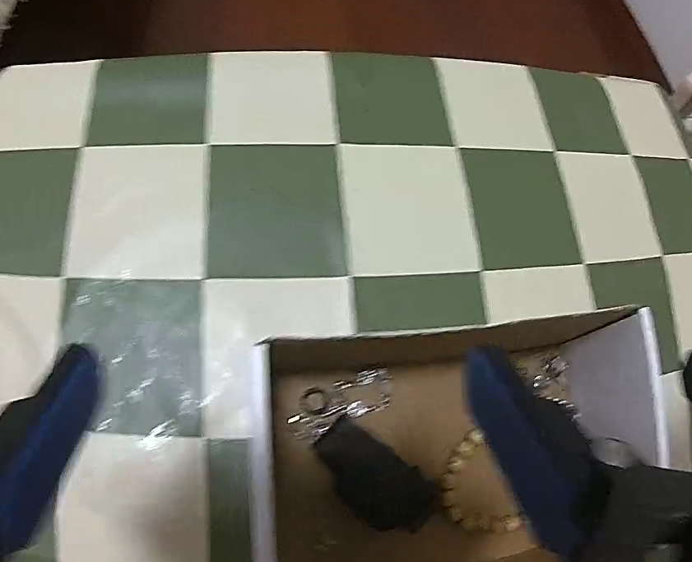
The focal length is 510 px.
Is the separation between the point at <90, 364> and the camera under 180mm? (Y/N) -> Y
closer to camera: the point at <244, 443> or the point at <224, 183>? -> The point at <244, 443>
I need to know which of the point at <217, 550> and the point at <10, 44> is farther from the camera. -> The point at <10, 44>
